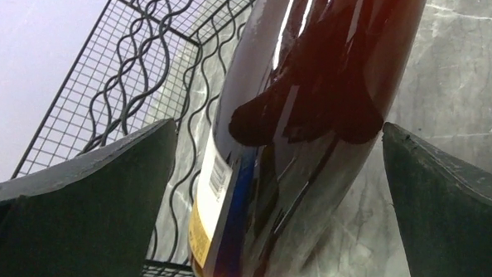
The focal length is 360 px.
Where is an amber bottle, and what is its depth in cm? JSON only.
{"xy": [319, 62], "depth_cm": 11.5}
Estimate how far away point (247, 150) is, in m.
0.13
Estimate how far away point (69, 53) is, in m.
0.57
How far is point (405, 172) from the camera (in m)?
0.12
